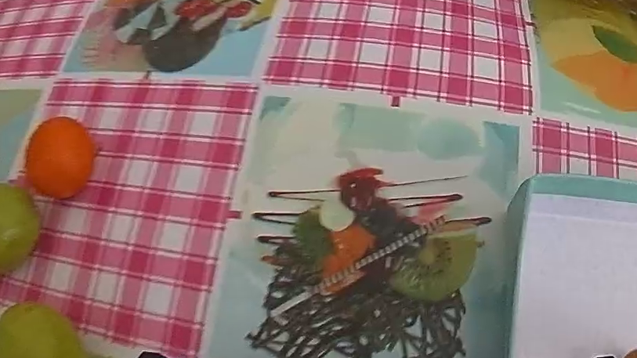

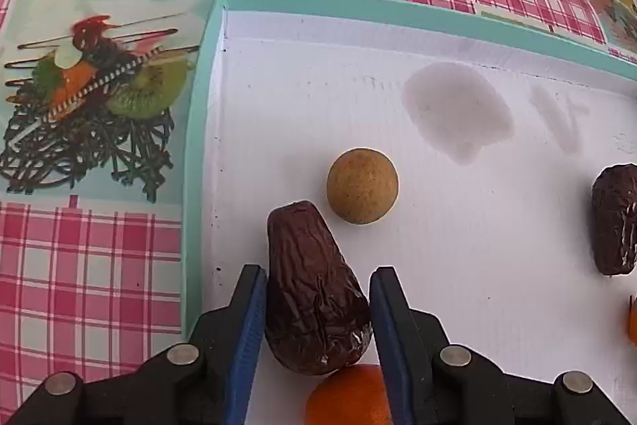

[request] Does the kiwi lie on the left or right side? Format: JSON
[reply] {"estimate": "left"}
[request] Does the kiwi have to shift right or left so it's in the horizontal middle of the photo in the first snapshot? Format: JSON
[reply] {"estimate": "left"}
